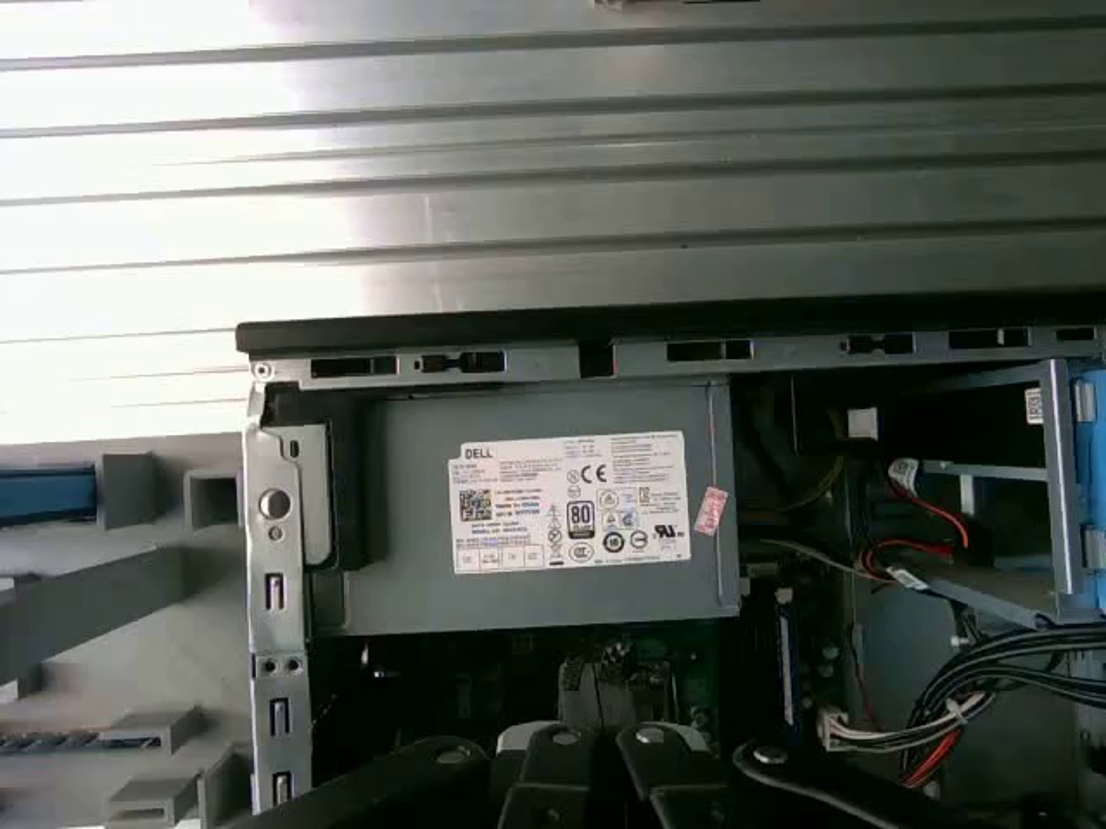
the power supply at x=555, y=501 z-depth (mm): 222
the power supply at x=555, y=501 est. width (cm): 7.7
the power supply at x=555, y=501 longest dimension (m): 0.125
